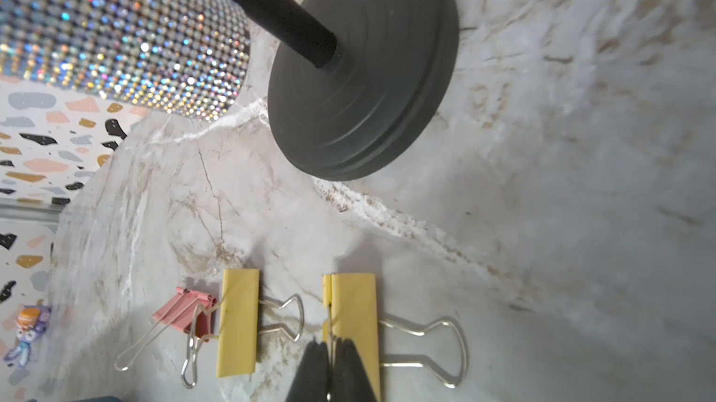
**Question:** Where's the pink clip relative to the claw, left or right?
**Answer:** Left.

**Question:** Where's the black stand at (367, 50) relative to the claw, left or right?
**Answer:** Right.

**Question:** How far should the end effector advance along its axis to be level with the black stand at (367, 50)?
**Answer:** 8.5 cm.

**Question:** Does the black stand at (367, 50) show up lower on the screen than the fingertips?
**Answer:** No.

